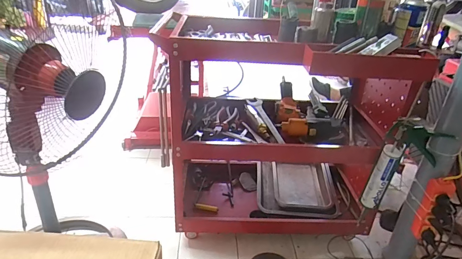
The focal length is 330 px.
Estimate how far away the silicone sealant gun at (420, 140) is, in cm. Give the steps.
Opposite edges: (447, 133), (382, 228)
Actual span ≈ 34.2 cm
Span in pixels = √((447 - 382)² + (228 - 133)²) = 115 px
Distance = focal length × actual span / span in pixels = 330 × 34.2 / 115 = 98.1 cm
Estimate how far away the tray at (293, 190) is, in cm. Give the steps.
Opposite edges: (256, 189), (335, 191)
Actual span ≈ 30.1 cm
Span in pixels = √((335 - 256)² + (191 - 189)²) = 79 px
Distance = focal length × actual span / span in pixels = 330 × 30.1 / 79 = 125.7 cm
